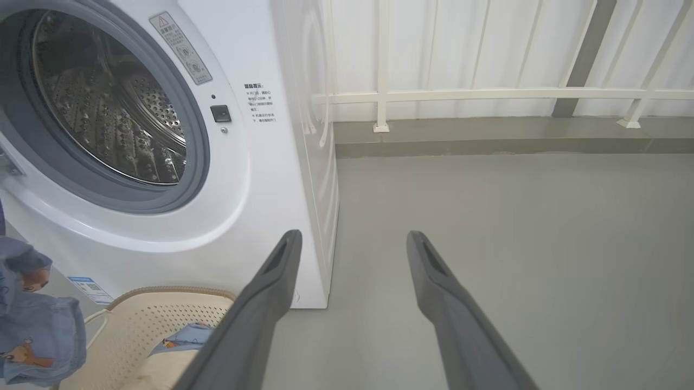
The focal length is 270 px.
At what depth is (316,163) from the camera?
467mm

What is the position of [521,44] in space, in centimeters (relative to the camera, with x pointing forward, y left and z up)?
(96.6, -65.2, 56.3)

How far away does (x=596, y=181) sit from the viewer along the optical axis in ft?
2.84

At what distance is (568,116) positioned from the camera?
1.16m

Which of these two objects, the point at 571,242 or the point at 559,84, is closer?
the point at 571,242

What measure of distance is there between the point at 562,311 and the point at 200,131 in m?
0.73

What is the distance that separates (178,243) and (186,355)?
0.21 metres

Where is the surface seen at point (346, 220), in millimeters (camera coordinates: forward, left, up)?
(807, -6, -73)

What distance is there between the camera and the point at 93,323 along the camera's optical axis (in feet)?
1.46

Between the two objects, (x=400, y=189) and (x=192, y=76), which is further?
(x=400, y=189)

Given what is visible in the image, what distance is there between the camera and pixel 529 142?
41.36 inches

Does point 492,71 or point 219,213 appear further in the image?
point 492,71

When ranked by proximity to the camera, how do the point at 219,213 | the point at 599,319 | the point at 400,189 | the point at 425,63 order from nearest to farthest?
the point at 219,213 < the point at 599,319 < the point at 400,189 < the point at 425,63

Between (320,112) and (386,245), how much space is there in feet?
1.28

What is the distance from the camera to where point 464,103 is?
1183mm

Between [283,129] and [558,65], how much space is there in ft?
3.96

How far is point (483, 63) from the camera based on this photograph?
3.336ft

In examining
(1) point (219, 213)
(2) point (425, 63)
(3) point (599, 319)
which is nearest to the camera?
(1) point (219, 213)

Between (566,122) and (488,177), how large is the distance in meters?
0.53

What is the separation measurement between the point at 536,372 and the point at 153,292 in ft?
2.34

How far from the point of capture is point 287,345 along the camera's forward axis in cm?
53.1

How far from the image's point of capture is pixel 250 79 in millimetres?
291

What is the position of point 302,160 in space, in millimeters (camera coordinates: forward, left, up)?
(370, 58, 50)
